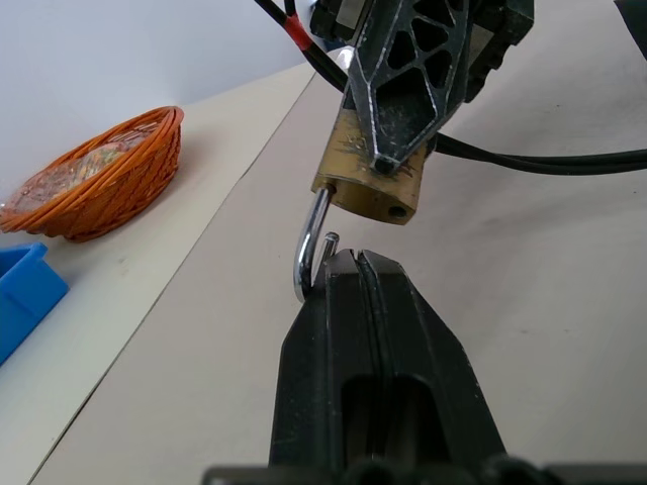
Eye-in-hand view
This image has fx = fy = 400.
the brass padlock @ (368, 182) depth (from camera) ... 8 cm
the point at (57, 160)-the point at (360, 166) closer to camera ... the point at (360, 166)
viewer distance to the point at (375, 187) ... 8 cm
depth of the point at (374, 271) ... 9 cm
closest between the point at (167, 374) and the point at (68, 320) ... the point at (167, 374)
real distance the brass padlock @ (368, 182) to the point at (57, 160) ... 72 cm
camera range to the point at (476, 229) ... 23 cm
